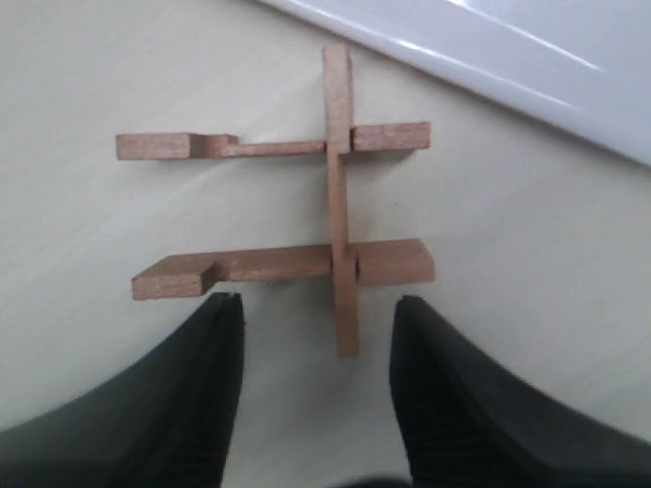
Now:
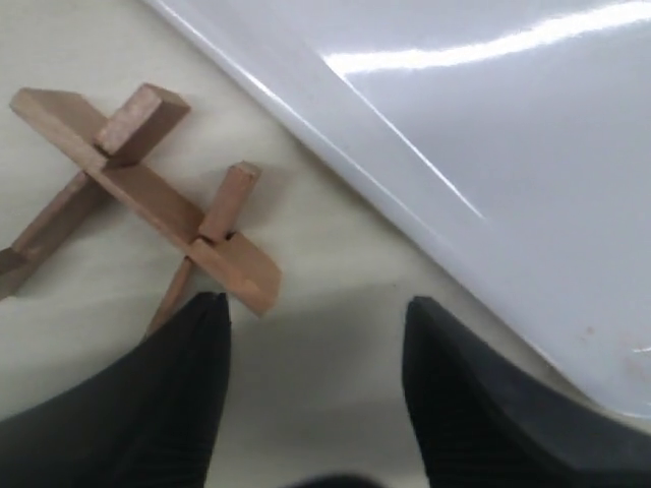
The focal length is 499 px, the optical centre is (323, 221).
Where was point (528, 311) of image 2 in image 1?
[601, 115]
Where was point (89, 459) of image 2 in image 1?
on the gripper
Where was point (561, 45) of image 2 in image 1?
out of view
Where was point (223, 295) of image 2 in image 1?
on the gripper
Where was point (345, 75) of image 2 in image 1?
out of view
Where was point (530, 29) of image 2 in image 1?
out of view
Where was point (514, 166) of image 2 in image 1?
out of view
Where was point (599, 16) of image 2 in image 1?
out of view
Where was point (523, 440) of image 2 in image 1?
on the gripper
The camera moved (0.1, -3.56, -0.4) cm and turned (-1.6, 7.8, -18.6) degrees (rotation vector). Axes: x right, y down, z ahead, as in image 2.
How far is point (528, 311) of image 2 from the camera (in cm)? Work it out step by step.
In image 1: (601, 115)
Lens distortion: small
Without the rotation = (601, 115) rotated by (1.6, -7.8, 18.6) degrees = (539, 186)
Parallax in y = 186 − 311 = -125 px
Pixels from centre = 186 − 221 = -35 px
Depth = (focal length × move down − pixels from centre × move ahead) ÷ parallax = (499 × (-3.56) − (-35) × (-0.4)) ÷ (-125) = (-1776.44 − 14) ÷ (-125) = -1790.44 ÷ (-125) = 14.3 cm
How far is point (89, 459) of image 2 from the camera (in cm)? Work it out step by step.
In image 1: it moves with the camera, so can't triangulate
Estimated depth ≈ 5.3 cm
